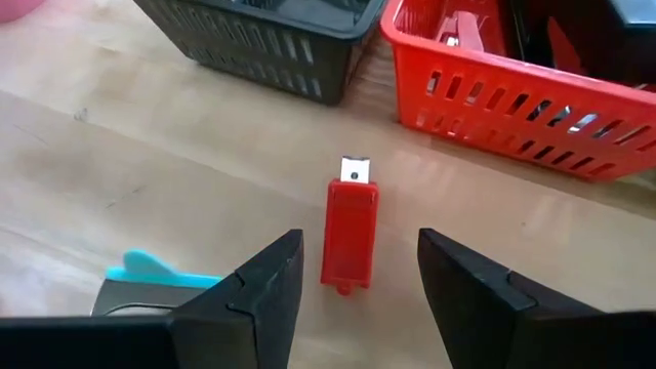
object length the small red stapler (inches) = 2
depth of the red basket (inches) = 4
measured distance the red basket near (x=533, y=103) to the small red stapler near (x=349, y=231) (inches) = 3
